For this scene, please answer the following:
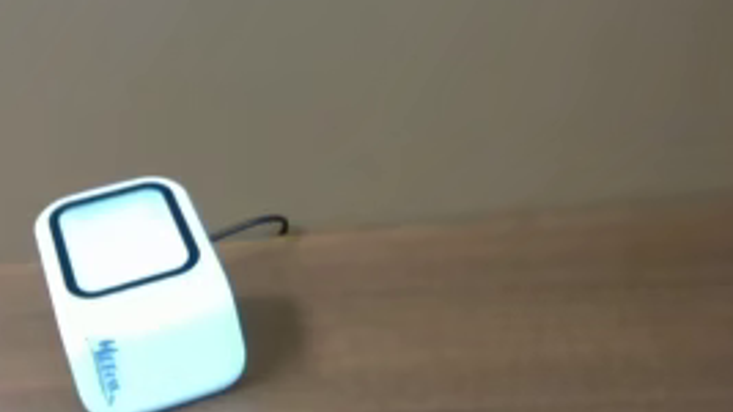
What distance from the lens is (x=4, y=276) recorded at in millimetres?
639

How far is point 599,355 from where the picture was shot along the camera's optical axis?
0.456 meters

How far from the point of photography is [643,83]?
1.947ft

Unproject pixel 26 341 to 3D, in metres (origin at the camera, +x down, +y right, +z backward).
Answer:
(0.085, -0.213, -0.540)

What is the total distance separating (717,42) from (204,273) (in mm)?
356

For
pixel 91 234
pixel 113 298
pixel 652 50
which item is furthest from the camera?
pixel 652 50

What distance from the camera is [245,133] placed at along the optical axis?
24.28 inches

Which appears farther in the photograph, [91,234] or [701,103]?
[701,103]

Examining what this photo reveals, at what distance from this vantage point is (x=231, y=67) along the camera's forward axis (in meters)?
0.598

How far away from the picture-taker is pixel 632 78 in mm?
592

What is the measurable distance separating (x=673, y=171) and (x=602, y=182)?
47mm

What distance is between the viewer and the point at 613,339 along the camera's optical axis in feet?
1.535

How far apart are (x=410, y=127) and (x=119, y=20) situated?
0.207 metres

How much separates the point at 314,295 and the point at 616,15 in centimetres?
25.8

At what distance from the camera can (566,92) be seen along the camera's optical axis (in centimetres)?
59.8

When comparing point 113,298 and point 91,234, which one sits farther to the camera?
point 91,234

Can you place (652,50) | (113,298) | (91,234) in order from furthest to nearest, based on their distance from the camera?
(652,50) → (91,234) → (113,298)

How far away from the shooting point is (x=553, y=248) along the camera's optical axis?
569 mm

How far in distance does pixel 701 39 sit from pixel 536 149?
0.121 metres

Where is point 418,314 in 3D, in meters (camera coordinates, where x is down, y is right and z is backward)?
(0.063, 0.029, -0.516)

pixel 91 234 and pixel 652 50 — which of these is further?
pixel 652 50

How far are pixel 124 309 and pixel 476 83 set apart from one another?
0.282 m

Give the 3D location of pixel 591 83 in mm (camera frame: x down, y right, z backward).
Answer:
(-79, 145, -594)
